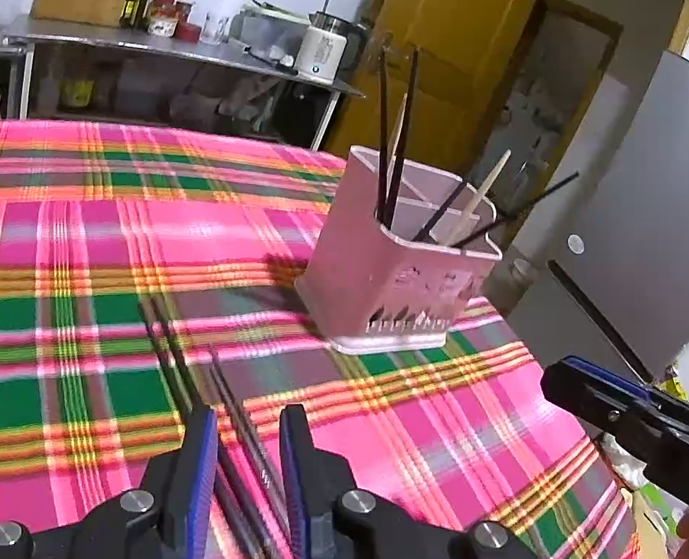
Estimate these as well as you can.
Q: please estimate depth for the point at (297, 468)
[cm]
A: It's about 8.8 cm away.
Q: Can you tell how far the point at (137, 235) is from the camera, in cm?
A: Close to 35.4 cm.
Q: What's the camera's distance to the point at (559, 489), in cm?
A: The depth is 34.3 cm.
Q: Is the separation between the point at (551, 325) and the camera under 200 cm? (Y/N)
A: Y.
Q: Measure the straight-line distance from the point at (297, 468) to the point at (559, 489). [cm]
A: roughly 37.0 cm
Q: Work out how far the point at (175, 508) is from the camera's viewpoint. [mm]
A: It's 72 mm away.
